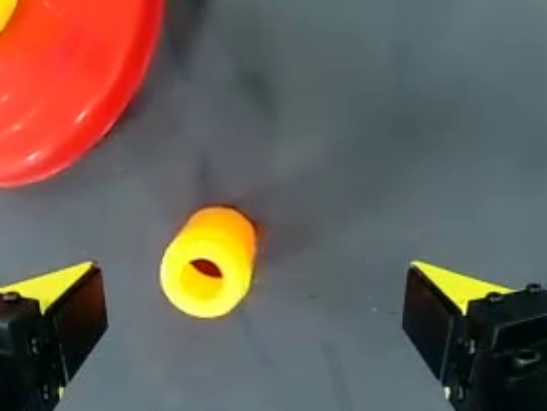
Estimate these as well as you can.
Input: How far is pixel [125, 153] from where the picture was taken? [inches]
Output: 6.9 in.
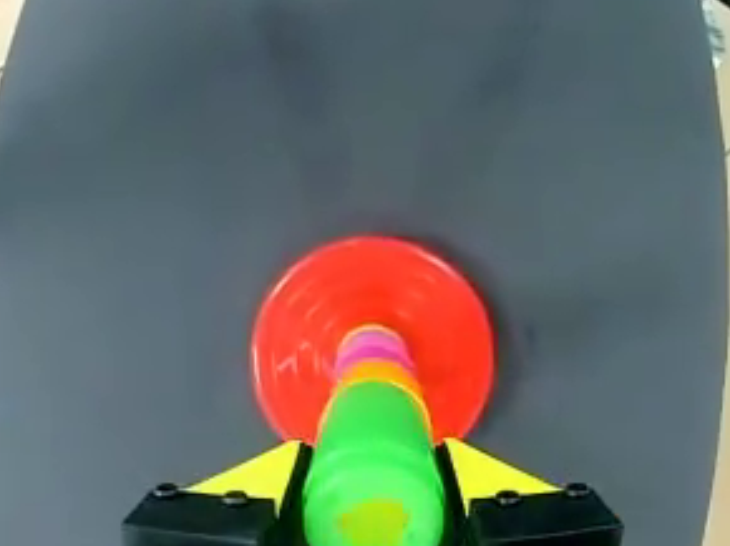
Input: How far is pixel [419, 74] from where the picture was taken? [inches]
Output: 15.6 in.
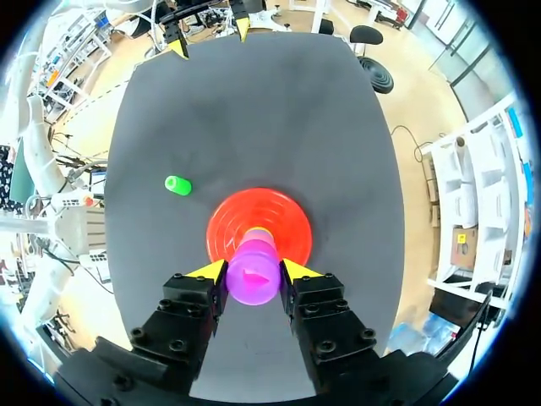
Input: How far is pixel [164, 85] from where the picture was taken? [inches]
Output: 13.6 in.
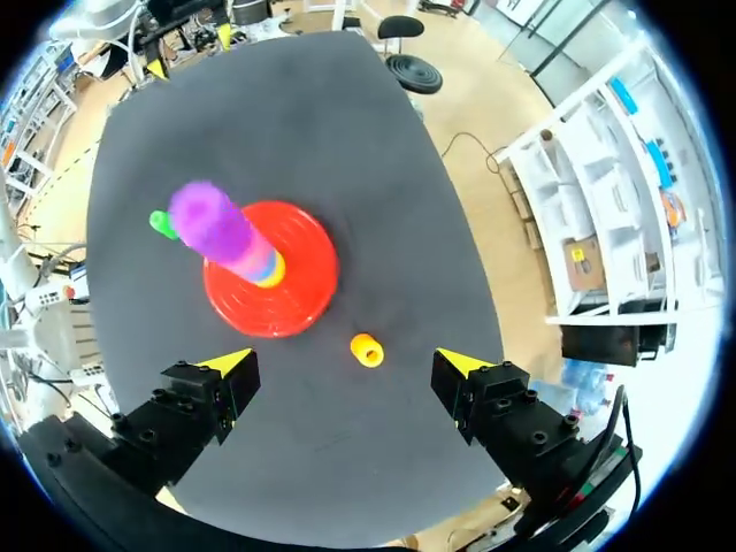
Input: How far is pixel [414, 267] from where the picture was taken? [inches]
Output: 12.5 in.
